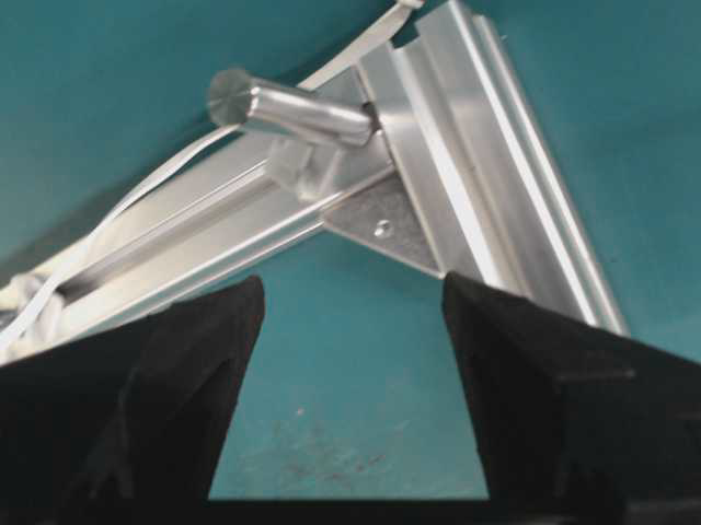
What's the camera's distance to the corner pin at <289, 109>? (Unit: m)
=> Approx. 0.144 m
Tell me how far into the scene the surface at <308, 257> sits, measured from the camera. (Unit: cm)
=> Approx. 22.8 cm
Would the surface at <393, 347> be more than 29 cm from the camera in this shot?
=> No
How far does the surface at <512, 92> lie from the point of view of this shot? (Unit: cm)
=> Approx. 17.1 cm
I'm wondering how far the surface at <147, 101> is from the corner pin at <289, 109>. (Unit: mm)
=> Approx. 129 mm
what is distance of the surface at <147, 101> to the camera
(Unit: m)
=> Approx. 0.254 m
